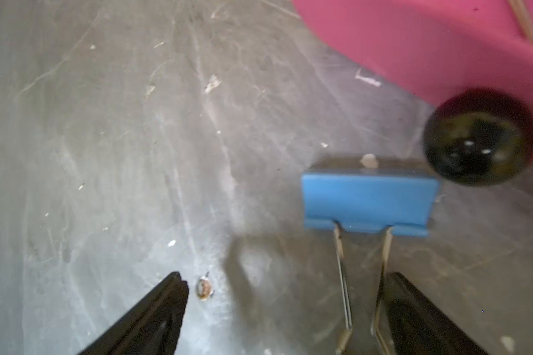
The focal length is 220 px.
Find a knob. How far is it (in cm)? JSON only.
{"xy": [480, 136], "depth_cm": 6.8}
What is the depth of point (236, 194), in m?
0.119
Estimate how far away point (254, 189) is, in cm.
11.7
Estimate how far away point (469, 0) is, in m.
0.096
